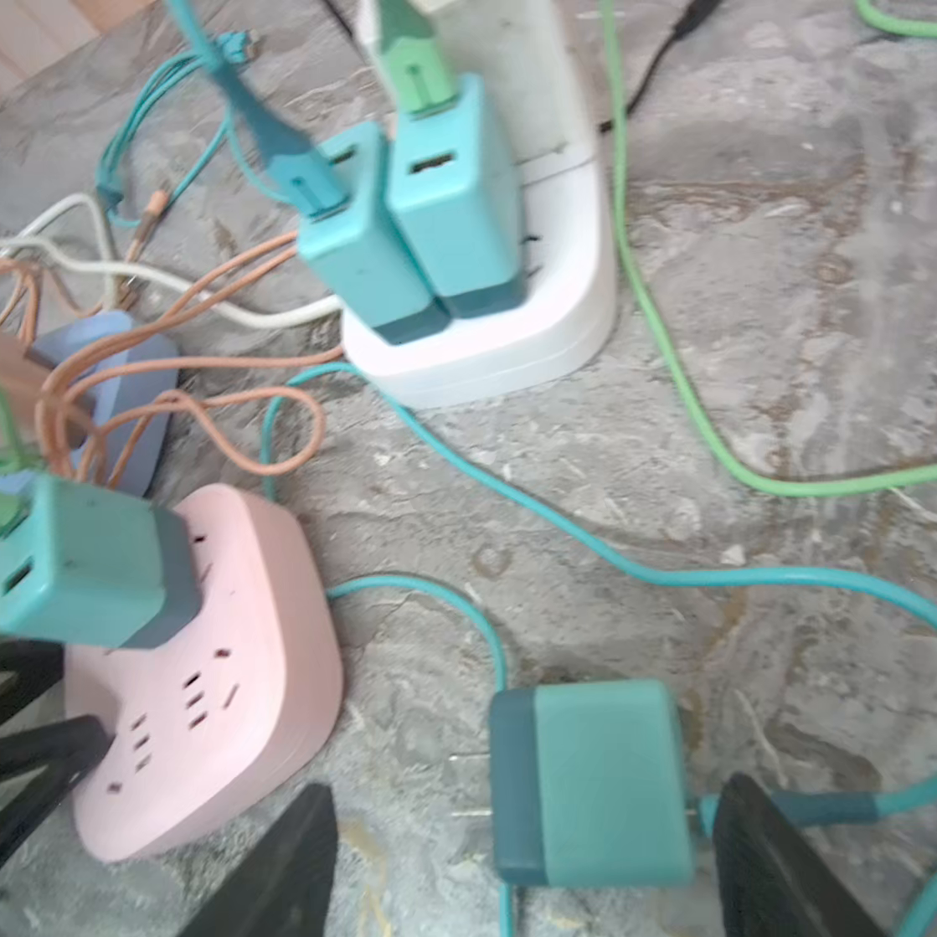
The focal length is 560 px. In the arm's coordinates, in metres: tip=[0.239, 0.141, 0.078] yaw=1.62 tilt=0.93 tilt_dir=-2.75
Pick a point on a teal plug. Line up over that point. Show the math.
Teal plug: at (586, 744)
Going straight down, the gripper lands at: (577, 789)
Offset right in the image ≈ 0.002 m
Offset up in the image ≈ 0.009 m
Image right, in the arm's axes = (cos(yaw), sin(yaw)) = (cos(1.62), sin(1.62)) = (-0.049, 0.999)
Image up, in the arm's axes = (-sin(yaw), cos(yaw)) = (-0.999, -0.049)
Move = offset right * image right + offset up * image up = 0.002 * (-0.049, 0.999) + 0.009 * (-0.999, -0.049) = (-0.009, 0.002) m
Target = tip + move = (0.239, 0.141) + (-0.009, 0.002) = (0.230, 0.143) m
Length of the move = sqrt((-0.009)^2 + 0.002^2) = 0.009 m
Lined up before the move (within 0.02 m)? 0.009 < 0.02, so yes
